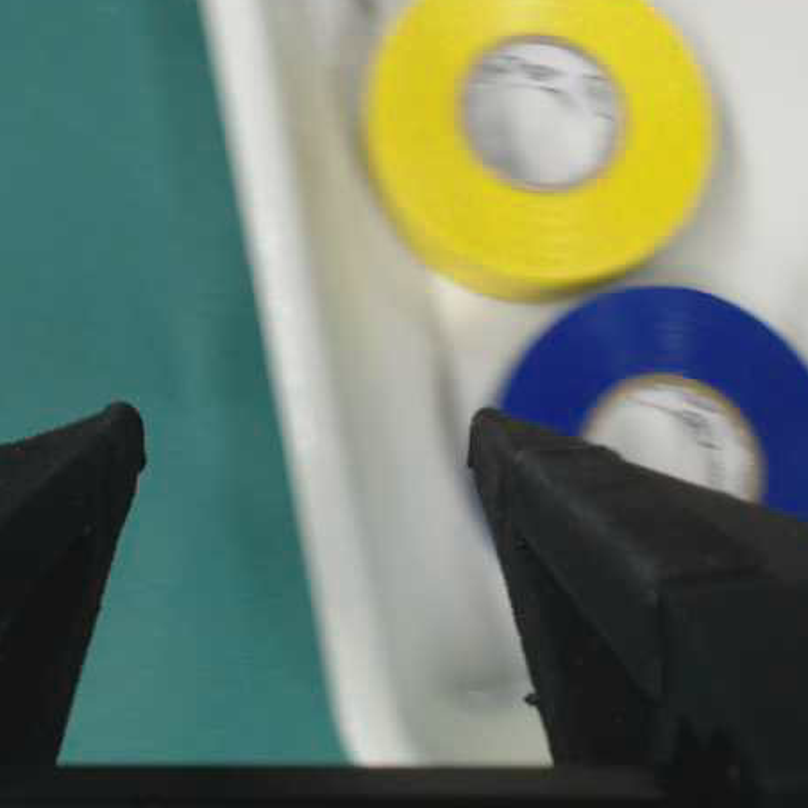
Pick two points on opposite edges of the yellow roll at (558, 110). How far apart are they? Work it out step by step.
Actual span ≈ 7.5 cm
Edges: (384, 194), (687, 48)
Apparent span = √((687 − 384)² + (194 − 48)²) = 336 px
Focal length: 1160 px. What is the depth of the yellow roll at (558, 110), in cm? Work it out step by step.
Depth = focal length × actual span / apparent span = 1160 × 7.5 / 336 = 25.9 cm
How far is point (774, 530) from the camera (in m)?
0.101
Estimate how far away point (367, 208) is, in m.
0.259
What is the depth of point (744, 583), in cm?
8.9
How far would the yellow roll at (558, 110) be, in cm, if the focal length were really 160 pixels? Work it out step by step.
Depth = focal length × actual span / apparent span = 160 × 7.5 / 336 = 3.6 cm
